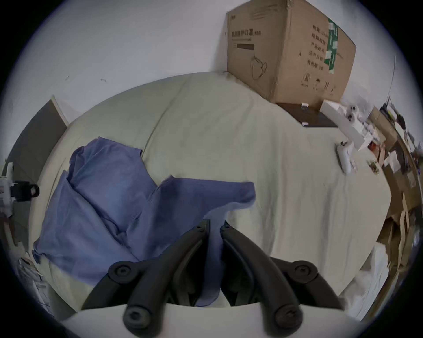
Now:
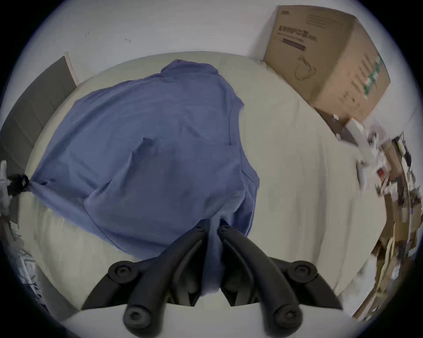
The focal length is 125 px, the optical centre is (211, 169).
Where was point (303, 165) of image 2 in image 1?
[244, 166]
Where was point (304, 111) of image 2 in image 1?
[259, 109]
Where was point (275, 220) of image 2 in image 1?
hidden
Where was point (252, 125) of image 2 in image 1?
[190, 142]
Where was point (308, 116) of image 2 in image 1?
[263, 112]
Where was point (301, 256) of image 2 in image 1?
hidden
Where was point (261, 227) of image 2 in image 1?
hidden
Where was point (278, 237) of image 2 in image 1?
hidden
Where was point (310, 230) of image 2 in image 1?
[252, 235]
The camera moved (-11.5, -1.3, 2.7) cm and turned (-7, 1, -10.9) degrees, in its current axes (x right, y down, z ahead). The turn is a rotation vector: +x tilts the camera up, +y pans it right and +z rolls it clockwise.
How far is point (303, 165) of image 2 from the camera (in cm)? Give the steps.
In image 1: (244, 166)
Lens distortion: too large to triangulate
Depth ~ 19.5 cm
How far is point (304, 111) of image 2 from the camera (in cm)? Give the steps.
In image 1: (259, 109)
Lens distortion: too large to triangulate
Depth ~ 30.0 cm
